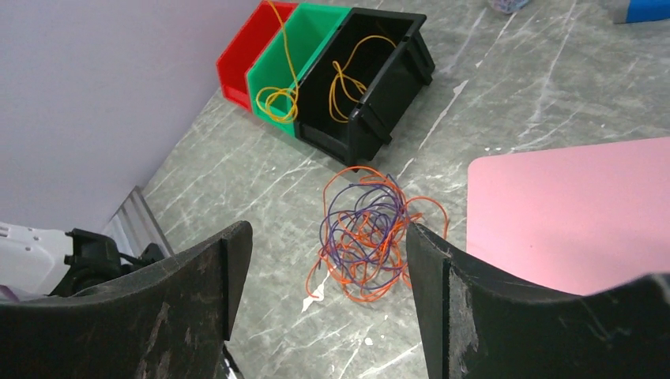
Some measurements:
Moving the glossy black bin at (394, 70) toward the pink clipboard at (568, 205): is that a move to the left or to the right in this view?
(A) right (B) left
A
If we drive the gripper forward 40 centimetres, do the fingertips go past the point where they'd be even with the glossy black bin at (394, 70)?
(A) Yes (B) No
A
Would the fingertips stop short of being level with the pink clipboard at (568, 205) if the gripper moved 4 centimetres the way it points?
(A) Yes (B) No
A
With the glossy black bin at (394, 70) as the fixed target, is the pink clipboard at (568, 205) moved down or up in the image?
(A) up (B) down
A
